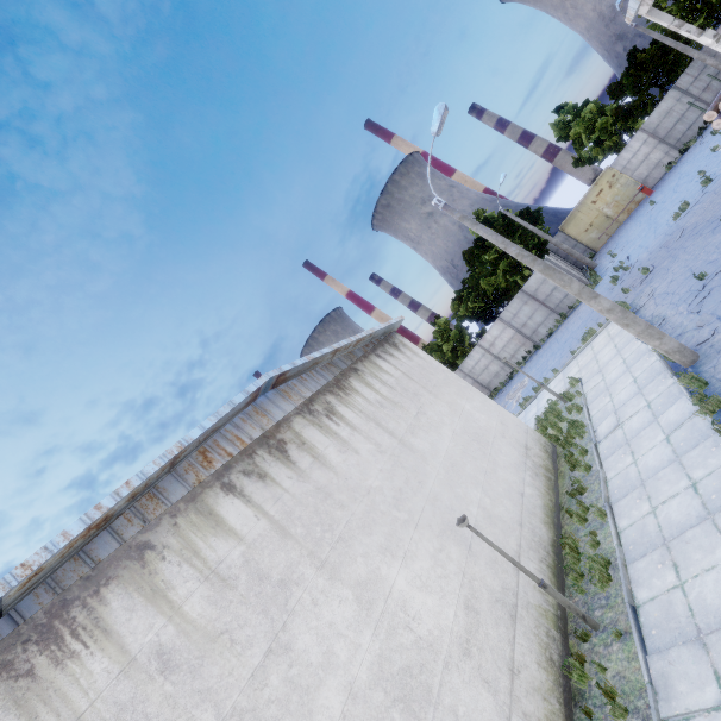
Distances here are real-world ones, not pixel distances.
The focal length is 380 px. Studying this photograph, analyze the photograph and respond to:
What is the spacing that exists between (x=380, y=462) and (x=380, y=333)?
6.38 meters

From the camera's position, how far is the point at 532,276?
1135 inches

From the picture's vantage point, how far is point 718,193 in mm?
17857

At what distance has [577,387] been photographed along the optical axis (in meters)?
17.5

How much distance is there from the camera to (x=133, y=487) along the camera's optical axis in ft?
19.5

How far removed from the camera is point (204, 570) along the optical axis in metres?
6.11

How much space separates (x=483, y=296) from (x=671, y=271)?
17.4 m

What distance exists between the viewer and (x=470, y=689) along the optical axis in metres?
6.72

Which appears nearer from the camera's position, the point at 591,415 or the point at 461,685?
the point at 461,685

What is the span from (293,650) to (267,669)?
0.46 metres

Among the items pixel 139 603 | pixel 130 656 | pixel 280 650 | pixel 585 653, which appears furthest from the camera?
pixel 585 653

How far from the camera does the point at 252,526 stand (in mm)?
7034

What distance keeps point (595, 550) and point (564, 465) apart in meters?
4.56

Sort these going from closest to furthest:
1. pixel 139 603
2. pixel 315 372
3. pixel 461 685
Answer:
pixel 139 603 → pixel 461 685 → pixel 315 372

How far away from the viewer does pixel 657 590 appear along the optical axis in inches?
291

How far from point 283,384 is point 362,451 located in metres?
2.79

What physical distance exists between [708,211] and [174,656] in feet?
80.3

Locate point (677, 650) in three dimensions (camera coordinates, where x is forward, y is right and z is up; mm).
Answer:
(6353, 5105, -4664)

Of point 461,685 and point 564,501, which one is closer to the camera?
point 461,685

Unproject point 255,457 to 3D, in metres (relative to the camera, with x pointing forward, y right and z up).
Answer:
(8.20, -2.28, -2.08)

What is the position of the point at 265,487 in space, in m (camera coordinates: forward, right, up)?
(7.78, -1.94, -2.58)

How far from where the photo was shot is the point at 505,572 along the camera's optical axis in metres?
9.09

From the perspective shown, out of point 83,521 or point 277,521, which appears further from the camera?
point 277,521
